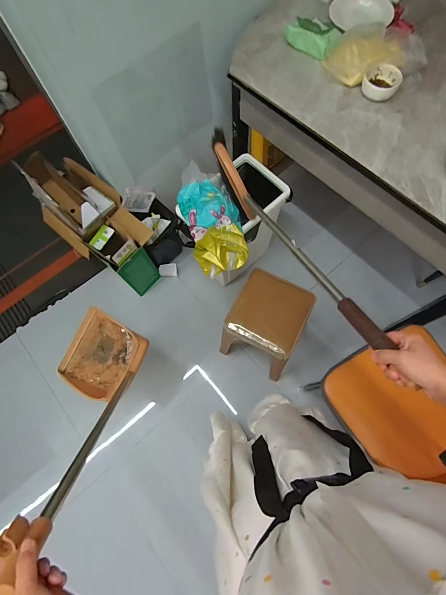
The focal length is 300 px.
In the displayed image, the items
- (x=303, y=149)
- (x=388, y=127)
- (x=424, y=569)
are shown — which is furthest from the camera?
(x=303, y=149)

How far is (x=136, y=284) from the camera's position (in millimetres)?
1360

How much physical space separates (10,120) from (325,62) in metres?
1.919

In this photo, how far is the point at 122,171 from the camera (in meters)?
1.181

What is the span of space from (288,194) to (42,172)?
0.947 meters

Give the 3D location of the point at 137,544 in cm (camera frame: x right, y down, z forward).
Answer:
(-33.9, 98.2, 119.2)

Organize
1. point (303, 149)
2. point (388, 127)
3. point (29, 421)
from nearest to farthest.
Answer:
point (388, 127), point (303, 149), point (29, 421)

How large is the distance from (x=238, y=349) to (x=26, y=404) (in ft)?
3.507

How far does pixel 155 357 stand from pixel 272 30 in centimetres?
135.0

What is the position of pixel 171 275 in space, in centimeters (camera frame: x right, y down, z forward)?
(-25.6, -10.9, 150.1)

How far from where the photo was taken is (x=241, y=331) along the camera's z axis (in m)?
1.006

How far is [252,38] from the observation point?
38.42 inches

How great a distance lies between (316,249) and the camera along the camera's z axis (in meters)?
1.603

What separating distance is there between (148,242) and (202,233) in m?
0.374

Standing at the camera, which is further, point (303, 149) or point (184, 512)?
point (184, 512)

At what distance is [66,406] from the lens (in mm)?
1363

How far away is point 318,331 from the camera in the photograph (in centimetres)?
164.8

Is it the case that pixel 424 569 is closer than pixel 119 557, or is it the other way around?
pixel 424 569

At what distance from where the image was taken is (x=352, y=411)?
915mm

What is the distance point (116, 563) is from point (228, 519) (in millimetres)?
1080

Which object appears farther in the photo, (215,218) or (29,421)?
(29,421)

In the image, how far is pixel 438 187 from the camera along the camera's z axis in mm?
789

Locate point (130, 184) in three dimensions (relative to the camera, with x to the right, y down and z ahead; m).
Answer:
(-0.386, -0.469, 1.253)
